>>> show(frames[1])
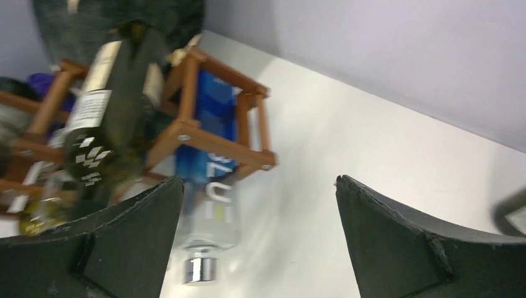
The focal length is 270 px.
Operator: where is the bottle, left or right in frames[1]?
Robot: left
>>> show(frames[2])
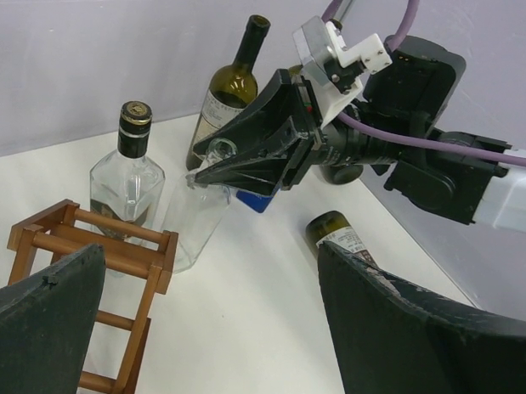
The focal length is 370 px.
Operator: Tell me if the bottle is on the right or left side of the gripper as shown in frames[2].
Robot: left
